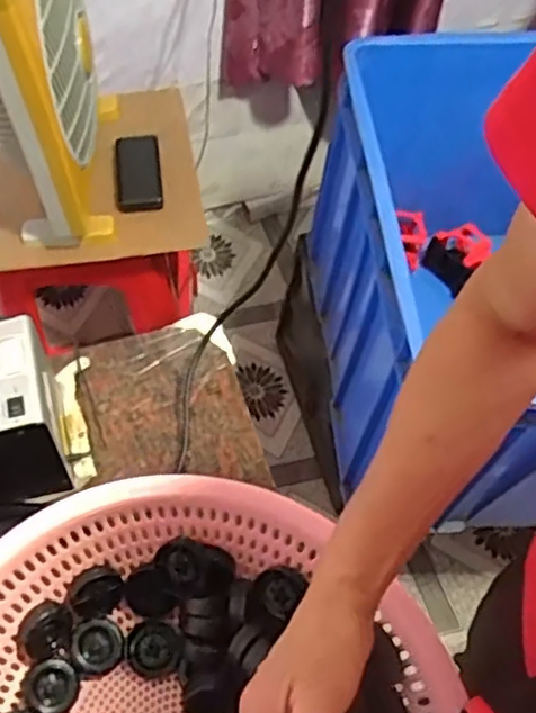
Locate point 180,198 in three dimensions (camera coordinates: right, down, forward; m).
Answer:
(-0.150, -0.264, 1.187)

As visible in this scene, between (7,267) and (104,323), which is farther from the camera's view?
(104,323)

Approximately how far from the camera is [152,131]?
1271 mm

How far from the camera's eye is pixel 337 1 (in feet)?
4.56

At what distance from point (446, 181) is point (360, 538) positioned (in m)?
0.99

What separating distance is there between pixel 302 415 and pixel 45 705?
3.297ft

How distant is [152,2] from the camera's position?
55.50 inches

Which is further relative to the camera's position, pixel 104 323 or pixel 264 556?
pixel 104 323

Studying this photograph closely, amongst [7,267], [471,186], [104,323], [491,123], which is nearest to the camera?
[491,123]

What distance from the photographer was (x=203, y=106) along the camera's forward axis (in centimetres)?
159.5

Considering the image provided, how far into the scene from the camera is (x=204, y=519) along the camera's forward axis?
57.7 centimetres

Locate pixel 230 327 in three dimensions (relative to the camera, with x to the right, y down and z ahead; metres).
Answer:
(-0.096, -0.067, 1.702)

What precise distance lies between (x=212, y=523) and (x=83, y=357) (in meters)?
0.31

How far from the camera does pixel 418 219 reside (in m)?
1.30

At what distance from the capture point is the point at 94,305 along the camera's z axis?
165.5cm

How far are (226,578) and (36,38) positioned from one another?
699mm

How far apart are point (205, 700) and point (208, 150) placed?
1.33 meters

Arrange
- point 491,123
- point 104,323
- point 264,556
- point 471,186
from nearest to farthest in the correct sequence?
point 491,123 → point 264,556 → point 471,186 → point 104,323

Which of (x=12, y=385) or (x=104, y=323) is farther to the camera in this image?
(x=104, y=323)

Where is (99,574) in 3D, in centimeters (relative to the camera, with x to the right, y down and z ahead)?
(-14.4, 18.6, 59.2)

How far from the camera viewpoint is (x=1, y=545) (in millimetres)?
516

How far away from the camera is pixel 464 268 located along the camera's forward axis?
4.183 ft

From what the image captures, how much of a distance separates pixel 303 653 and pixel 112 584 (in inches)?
10.70
